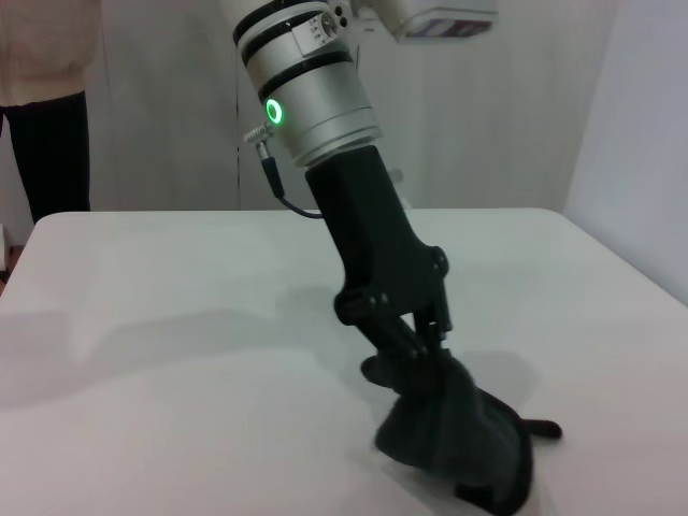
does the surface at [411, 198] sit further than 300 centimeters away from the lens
No.

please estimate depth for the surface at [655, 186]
65.8 centimeters.

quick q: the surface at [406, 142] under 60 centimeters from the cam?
No.

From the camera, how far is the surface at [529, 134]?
101.6 centimeters.

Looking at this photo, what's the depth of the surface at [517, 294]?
59.5 centimeters.

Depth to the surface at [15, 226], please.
162.7 centimeters.

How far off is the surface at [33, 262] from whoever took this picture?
55.2 centimeters.

